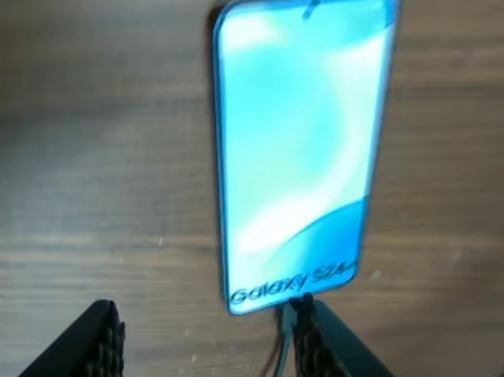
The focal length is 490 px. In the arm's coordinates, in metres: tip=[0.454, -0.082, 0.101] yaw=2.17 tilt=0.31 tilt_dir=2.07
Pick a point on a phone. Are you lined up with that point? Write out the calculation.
Phone: pixel (301, 42)
Spot straight below the gripper: (107, 120)
Error right in the picture ≈ 0.073 m
Error up in the picture ≈ 0.027 m
Picture right, in the arm's axes = (cos(yaw), sin(yaw)) = (cos(2.17), sin(2.17)) = (-0.564, 0.826)
Picture up, in the arm's axes = (-sin(yaw), cos(yaw)) = (-0.826, -0.564)
Move = error right * picture right + error up * picture up = 0.073 * (-0.564, 0.826) + 0.027 * (-0.826, -0.564) = (-0.063, 0.045) m
New position = tip + move = (0.454, -0.082) + (-0.063, 0.045) = (0.391, -0.037) m
Length of the move = sqrt((-0.063)^2 + 0.045^2) = 0.077 m
Lined up (within 0.02 m)? 0.077 >= 0.02, so no
